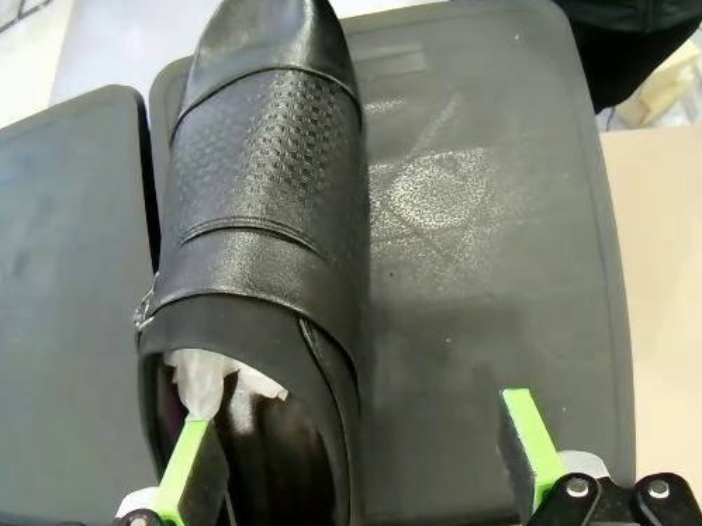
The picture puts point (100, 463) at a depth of 244 millimetres.
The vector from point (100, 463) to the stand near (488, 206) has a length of 242 millimetres.
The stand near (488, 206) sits 222 millimetres from the camera.
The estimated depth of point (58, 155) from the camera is 245 millimetres.
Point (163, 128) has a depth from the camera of 237 millimetres.
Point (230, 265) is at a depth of 143 millimetres.
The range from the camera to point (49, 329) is 247 millimetres.
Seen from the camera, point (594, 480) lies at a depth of 92 millimetres.
